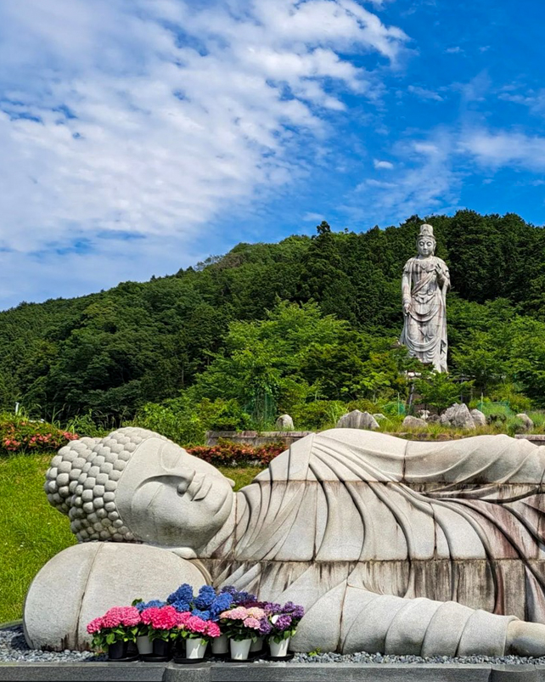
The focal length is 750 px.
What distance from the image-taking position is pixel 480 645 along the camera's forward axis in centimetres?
419

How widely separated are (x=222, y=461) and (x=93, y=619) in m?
8.01

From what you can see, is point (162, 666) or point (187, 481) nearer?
point (162, 666)

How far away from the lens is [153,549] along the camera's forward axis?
15.8 ft

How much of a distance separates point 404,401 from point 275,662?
15177mm

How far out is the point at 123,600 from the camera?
447 cm

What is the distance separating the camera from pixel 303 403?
57.7 feet

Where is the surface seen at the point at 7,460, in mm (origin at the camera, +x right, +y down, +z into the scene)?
(-4178, 1886, 11846)

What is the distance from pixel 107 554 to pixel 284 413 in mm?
12647

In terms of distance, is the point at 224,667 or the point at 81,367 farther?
the point at 81,367

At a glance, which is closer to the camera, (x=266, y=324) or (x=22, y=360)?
(x=266, y=324)

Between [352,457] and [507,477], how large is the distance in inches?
40.8

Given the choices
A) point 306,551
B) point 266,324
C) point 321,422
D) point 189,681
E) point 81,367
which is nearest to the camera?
point 189,681

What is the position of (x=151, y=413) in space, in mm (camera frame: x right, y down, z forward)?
(-2959, 1766, 18382)

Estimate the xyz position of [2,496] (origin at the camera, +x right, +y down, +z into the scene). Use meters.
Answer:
(-3.64, 2.09, 10.14)

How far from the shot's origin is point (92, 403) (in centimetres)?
3433

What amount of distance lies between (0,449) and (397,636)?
369 inches

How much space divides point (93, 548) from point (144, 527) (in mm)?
363

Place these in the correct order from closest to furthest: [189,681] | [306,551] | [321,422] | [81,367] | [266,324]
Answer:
[189,681]
[306,551]
[321,422]
[266,324]
[81,367]

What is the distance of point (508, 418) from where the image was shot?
49.8 feet

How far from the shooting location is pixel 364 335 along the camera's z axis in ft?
88.7

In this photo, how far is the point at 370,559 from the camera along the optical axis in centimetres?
486

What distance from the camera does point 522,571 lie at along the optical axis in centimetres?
480
